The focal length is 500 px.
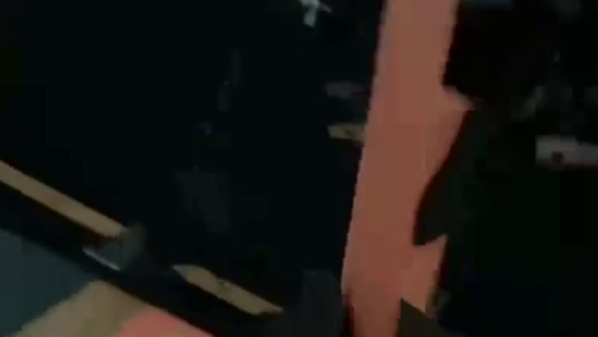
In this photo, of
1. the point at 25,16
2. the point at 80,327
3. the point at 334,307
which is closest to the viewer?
the point at 334,307

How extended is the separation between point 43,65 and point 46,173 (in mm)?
153

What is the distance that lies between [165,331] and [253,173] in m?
0.223

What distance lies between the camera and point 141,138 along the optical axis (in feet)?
2.198

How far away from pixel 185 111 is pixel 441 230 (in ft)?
1.554

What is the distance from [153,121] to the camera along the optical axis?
66.7 cm

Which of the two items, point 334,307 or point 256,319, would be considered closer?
point 334,307

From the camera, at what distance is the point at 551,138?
272 millimetres

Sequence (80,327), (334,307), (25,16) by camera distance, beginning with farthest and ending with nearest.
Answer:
(25,16) > (80,327) > (334,307)

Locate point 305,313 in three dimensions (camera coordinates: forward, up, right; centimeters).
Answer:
(8.0, -2.4, 0.1)

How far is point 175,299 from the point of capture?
60.2cm

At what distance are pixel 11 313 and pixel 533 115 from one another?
1.611 ft

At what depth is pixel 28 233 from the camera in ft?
2.015

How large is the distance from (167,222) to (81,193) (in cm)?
13.5

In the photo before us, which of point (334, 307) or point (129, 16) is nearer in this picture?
point (334, 307)

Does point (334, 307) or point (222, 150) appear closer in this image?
point (334, 307)

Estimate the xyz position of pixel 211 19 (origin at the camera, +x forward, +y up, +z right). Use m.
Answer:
(0.658, 0.192, -0.114)

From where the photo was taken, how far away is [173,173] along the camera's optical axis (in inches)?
25.97

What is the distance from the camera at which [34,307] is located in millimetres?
503

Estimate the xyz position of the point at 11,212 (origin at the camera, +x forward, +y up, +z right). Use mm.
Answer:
(628, -56, -371)

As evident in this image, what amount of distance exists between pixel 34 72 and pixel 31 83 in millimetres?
16

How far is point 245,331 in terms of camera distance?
1.942 ft

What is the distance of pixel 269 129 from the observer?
63.4 centimetres
